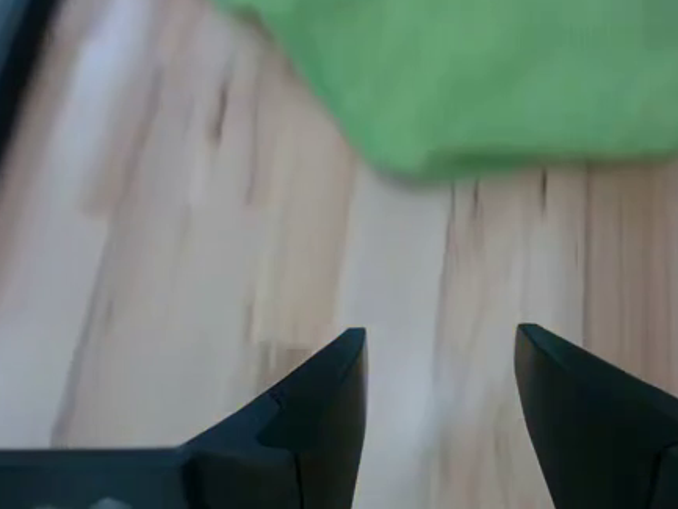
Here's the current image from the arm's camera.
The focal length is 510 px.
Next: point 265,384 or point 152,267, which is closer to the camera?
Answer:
point 265,384
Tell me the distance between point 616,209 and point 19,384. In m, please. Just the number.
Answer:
0.282
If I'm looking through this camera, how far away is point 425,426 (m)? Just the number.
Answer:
0.183
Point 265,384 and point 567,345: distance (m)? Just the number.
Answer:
0.147
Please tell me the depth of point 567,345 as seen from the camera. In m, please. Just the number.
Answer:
0.089
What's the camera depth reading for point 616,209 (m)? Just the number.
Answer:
0.180
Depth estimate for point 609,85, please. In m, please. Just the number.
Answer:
0.194
